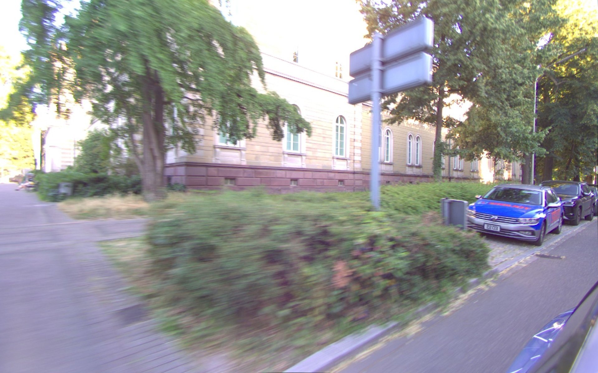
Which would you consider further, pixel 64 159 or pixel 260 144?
pixel 64 159

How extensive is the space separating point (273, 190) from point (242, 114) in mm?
9641

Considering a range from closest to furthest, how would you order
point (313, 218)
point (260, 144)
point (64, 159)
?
point (313, 218), point (260, 144), point (64, 159)

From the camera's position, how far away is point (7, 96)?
35.3 feet

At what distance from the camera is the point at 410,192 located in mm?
10253

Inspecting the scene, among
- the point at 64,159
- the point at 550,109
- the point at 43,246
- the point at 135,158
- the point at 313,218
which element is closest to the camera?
the point at 313,218

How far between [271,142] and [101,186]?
10.2 m

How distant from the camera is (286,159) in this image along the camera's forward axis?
70.0 feet

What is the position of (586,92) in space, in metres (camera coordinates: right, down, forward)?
(17.91, -5.34, 19.02)

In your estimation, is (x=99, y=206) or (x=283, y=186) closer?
(x=99, y=206)

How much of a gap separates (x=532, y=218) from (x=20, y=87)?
1519cm

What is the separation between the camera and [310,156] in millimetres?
23051

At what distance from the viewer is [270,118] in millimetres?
13424

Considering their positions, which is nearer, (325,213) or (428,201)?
(325,213)

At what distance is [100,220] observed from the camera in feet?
26.1

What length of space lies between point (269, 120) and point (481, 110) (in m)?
10.5

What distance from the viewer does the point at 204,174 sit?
1723 cm

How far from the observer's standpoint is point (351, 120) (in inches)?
1028

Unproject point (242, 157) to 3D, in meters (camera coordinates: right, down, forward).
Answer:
(-3.24, -1.54, 19.06)

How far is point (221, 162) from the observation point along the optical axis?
18079 millimetres

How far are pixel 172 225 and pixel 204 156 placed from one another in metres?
14.1

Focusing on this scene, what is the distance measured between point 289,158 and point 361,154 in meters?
8.92

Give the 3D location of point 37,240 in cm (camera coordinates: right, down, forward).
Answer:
(-478, 103, 574)
